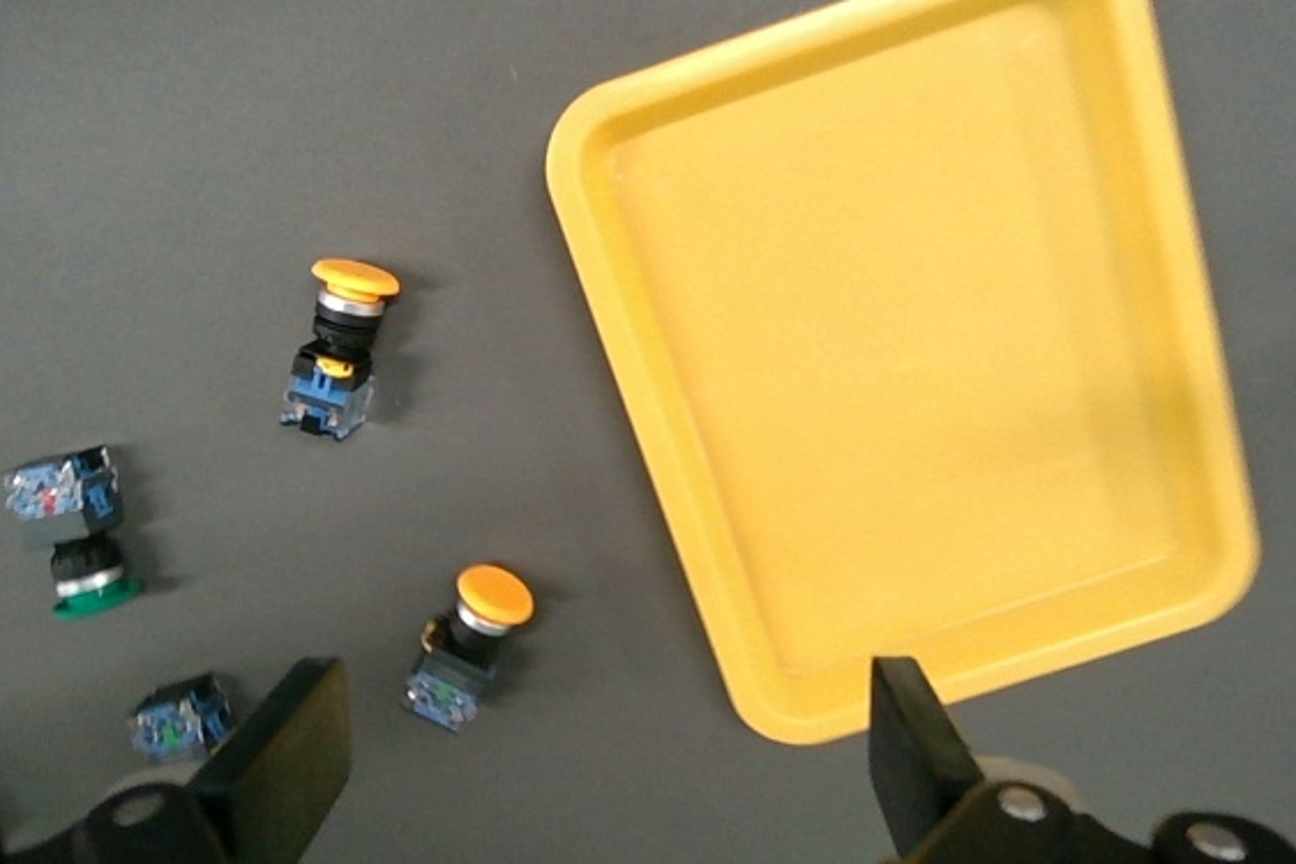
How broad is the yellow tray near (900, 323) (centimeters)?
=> 26.7cm
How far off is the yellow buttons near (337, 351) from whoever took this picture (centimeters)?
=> 40.7cm
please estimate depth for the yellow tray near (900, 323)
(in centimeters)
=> 42.9cm
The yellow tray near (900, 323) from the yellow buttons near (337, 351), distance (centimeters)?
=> 26.4cm
